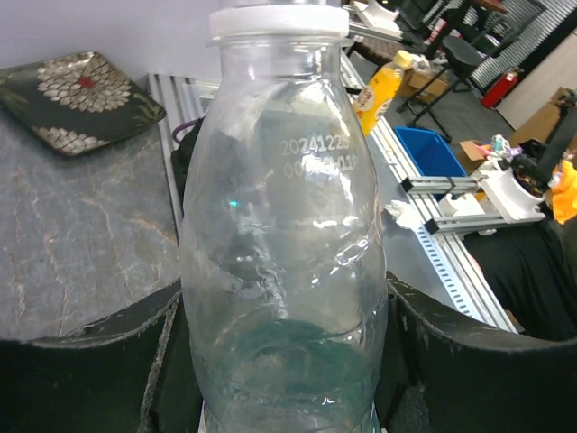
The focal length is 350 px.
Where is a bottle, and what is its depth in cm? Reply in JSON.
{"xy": [283, 254], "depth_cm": 7.7}
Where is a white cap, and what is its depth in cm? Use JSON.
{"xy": [315, 20], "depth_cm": 7.3}
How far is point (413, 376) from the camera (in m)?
0.079
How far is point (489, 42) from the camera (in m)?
3.060
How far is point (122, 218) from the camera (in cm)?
49.0
